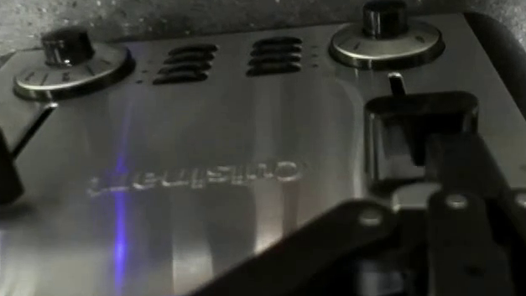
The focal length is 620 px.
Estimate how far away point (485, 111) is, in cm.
20.9
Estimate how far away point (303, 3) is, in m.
0.306
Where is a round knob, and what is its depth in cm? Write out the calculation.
Location: (65, 44)
Endpoints: (44, 52), (90, 41)
Size in the image = √((90 − 44)² + (52 − 41)²) = 47 px
Real size ≈ 1.9 cm
Distance from the camera = focal length × real size / size in the image = 620 × 1.9 / 47 = 25.1 cm
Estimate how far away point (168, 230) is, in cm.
17.8
